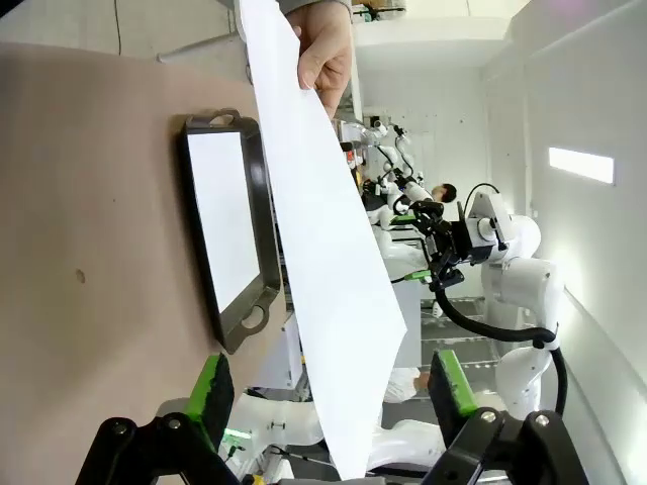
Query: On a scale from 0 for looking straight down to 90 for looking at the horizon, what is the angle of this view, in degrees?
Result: 77
